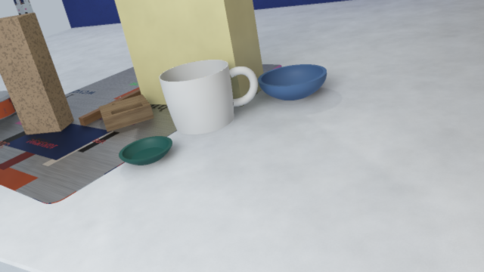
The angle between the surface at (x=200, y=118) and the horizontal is 84 deg.
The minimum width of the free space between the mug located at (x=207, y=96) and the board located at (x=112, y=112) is 4.7 cm.
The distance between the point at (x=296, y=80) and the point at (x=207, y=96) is 17.0 cm.
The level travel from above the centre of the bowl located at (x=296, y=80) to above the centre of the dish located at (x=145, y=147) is 22.1 cm.
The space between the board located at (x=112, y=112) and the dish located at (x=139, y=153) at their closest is 9.0 cm.
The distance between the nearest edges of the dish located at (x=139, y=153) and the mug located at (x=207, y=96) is 2.9 cm.
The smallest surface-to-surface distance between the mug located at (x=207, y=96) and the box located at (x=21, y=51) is 17.5 cm.
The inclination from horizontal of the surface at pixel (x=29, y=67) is 90 deg.
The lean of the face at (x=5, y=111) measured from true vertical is 0 deg.
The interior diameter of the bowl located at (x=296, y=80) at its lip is 8.3 cm.
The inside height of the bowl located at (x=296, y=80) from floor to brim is 2.4 cm.
